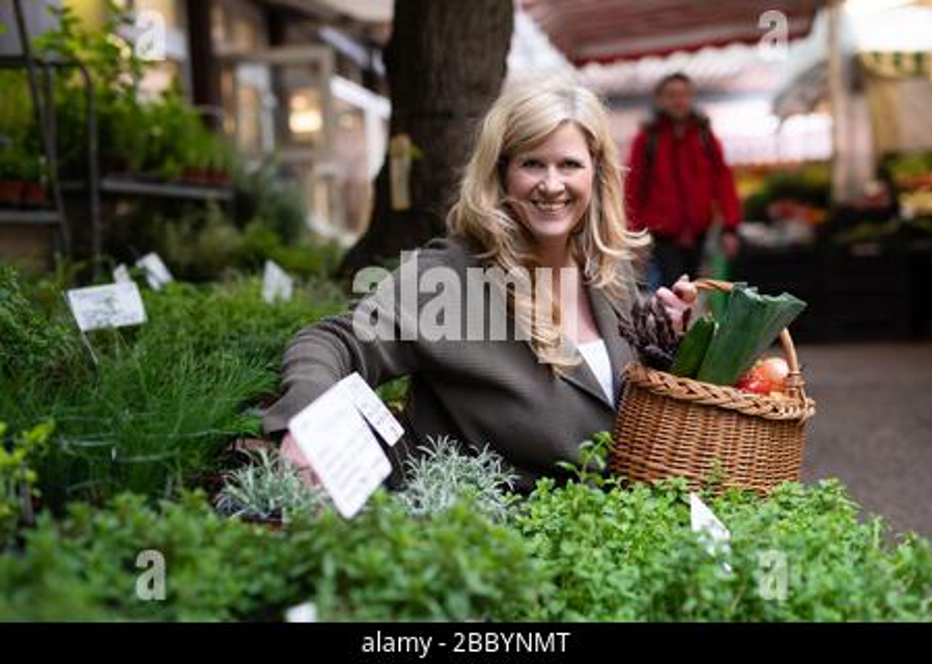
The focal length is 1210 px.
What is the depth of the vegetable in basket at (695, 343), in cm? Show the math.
Endpoints: (706, 315), (681, 376)
Actual size ≈ 12.5 cm
Size in the image = √((706 - 681)² + (376 - 315)²) = 66 px
Depth = focal length · actual size / size in the image = 1210 · 12.5 / 66 = 229.2 cm
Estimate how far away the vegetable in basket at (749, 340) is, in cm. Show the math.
Endpoints: (784, 293), (702, 381)
Actual size ≈ 22.3 cm
Size in the image = √((784 - 702)² + (381 - 293)²) = 120 px
Depth = focal length · actual size / size in the image = 1210 · 22.3 / 120 = 224.9 cm
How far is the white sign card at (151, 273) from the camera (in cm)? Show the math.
Endpoints: (143, 255), (165, 285)
Actual size ≈ 13.9 cm
Size in the image = √((165 - 143)² + (285 - 255)²) = 37 px
Depth = focal length · actual size / size in the image = 1210 · 13.9 / 37 = 454.6 cm
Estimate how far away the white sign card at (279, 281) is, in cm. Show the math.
Endpoints: (271, 259), (271, 303)
Actual size ≈ 15.7 cm
Size in the image = 303 - 259 = 44 px
Depth = focal length · actual size / size in the image = 1210 · 15.7 / 44 = 431.8 cm
